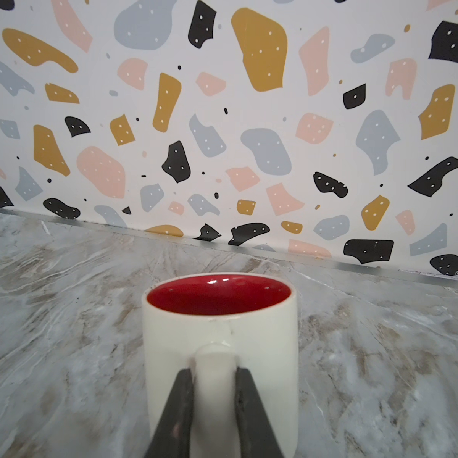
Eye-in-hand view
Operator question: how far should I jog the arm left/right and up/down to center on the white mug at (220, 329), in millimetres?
0mm right and 18mm up

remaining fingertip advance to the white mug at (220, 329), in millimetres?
~7mm

